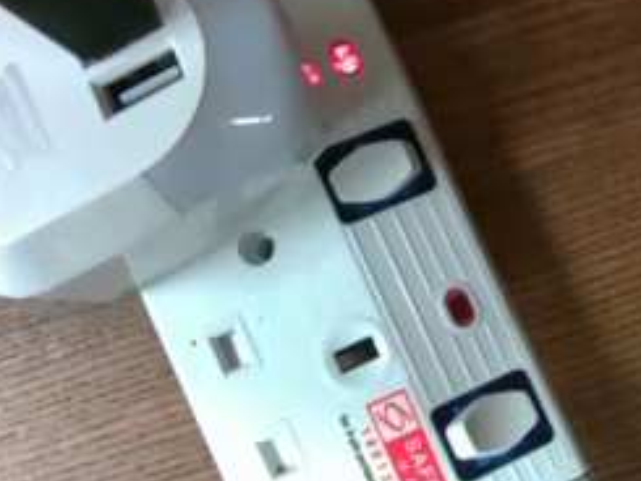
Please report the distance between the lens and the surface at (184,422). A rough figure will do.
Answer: 198 mm
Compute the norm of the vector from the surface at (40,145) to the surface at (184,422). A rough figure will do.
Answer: 77 mm
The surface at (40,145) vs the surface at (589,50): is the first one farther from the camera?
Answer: nope
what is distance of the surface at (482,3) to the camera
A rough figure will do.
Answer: 186 mm
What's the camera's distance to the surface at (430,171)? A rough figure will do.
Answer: 167 mm
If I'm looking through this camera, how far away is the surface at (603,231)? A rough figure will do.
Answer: 174 mm
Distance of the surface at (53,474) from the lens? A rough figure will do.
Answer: 206 mm
